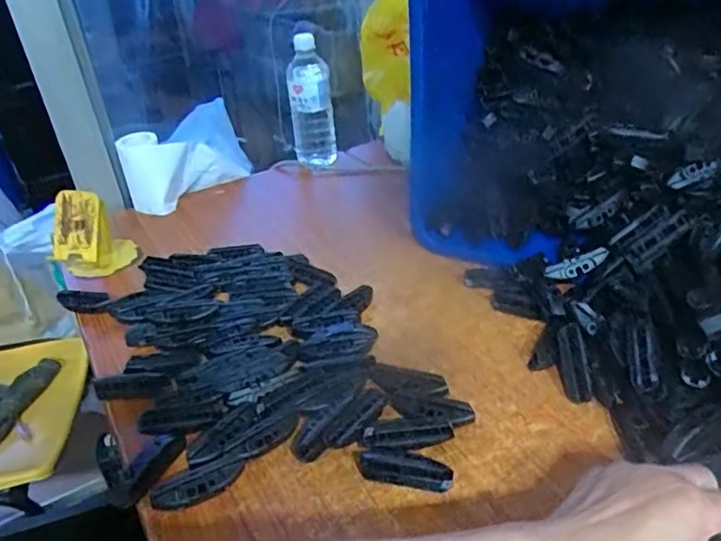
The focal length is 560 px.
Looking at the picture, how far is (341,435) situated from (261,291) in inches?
9.23

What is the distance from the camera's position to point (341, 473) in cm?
44.7

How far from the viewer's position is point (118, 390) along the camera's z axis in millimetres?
529

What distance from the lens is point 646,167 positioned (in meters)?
0.609

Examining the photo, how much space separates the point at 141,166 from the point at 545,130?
1.977 feet

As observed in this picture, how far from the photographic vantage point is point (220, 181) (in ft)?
3.096

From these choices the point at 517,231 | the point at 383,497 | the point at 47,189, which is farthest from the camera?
the point at 47,189

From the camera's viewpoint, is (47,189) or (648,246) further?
(47,189)

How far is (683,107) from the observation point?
2.027 feet

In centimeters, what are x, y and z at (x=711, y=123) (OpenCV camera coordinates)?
(37.1, -15.6, 59.2)

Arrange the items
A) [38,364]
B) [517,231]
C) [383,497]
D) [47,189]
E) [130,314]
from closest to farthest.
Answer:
[383,497] < [130,314] < [517,231] < [38,364] < [47,189]

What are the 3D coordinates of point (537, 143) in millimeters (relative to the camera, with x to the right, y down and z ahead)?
(225, -160, 710)

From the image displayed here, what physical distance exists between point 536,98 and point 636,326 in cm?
34.1

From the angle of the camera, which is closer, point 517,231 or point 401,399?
point 401,399

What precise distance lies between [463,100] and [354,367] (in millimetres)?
396

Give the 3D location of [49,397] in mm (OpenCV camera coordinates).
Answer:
(-538, 220, 972)

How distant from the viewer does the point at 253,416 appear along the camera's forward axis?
48.3 centimetres

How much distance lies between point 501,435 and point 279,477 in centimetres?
18.5

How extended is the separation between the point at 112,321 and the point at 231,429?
0.816 ft

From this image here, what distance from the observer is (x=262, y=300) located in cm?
62.6

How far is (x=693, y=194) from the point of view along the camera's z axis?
1.945ft

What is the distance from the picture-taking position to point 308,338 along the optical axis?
56.9 centimetres

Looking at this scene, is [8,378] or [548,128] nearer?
[548,128]
